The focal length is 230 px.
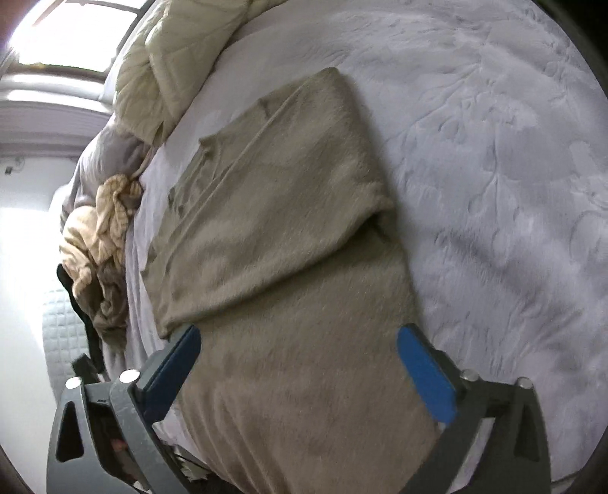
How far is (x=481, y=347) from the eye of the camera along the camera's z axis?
0.307 ft

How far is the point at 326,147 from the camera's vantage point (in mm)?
167

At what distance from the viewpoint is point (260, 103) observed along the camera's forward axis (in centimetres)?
21.5

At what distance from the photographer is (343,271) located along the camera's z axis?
0.504ft

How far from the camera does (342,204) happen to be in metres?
0.154

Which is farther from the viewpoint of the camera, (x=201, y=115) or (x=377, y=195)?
(x=201, y=115)

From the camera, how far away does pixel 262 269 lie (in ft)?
0.633

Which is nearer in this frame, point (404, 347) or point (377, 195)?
point (404, 347)

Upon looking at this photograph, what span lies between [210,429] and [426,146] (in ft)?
1.256

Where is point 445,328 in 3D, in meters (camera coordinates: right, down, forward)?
(0.083, 0.040, 0.111)

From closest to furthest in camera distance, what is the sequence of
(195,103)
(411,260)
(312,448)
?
(411,260), (312,448), (195,103)

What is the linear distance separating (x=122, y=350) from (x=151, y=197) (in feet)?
2.106

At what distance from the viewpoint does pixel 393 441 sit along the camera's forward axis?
11.4 cm

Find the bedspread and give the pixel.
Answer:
(513,190)

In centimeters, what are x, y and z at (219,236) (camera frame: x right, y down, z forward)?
(-8.4, -2.3, 23.7)

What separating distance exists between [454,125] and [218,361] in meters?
0.302

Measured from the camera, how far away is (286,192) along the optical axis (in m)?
0.191

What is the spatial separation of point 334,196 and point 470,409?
0.148 m
